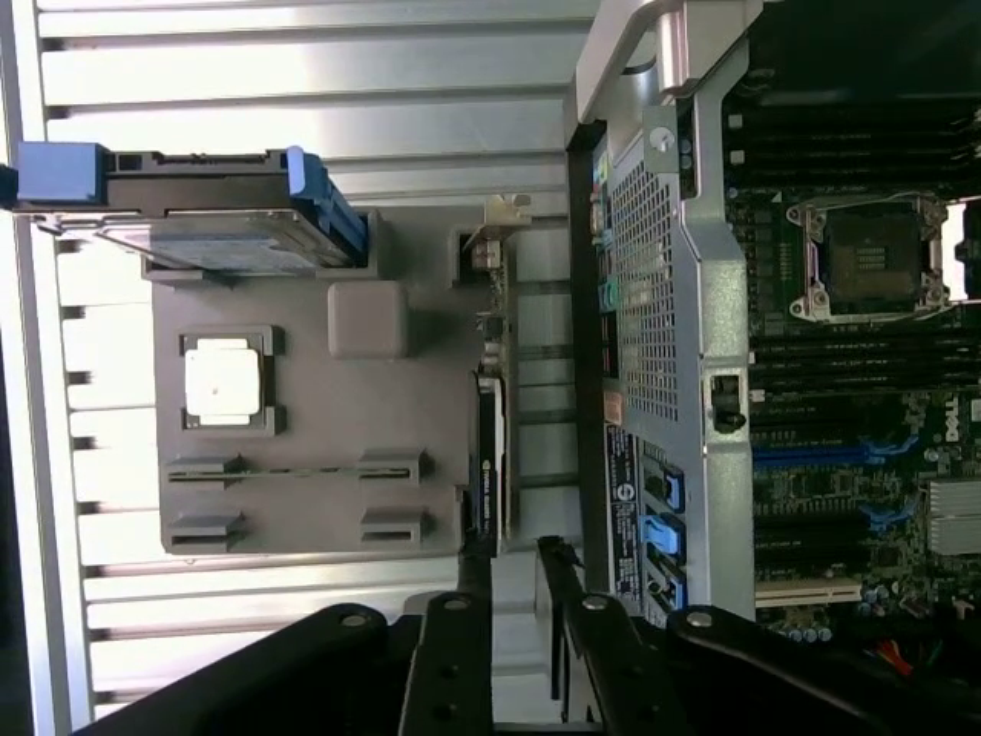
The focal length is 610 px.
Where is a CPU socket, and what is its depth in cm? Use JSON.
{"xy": [874, 256], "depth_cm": 35.6}
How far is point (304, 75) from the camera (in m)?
0.362
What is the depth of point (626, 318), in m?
0.300
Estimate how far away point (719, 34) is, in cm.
20.4
